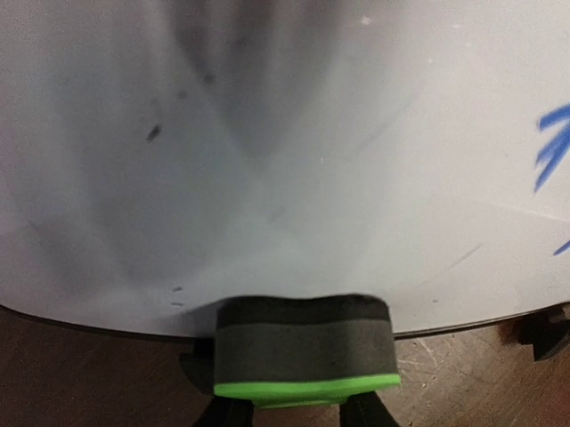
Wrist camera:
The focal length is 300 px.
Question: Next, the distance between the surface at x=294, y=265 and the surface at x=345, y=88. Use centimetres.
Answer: Around 3.6 cm.

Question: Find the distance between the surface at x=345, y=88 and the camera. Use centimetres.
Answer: Looks like 3.9 cm.

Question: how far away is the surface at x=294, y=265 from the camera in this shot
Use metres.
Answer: 0.062 m, roughly.

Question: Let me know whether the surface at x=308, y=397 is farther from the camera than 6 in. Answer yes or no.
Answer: no

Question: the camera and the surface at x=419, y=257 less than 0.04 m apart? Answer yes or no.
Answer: no

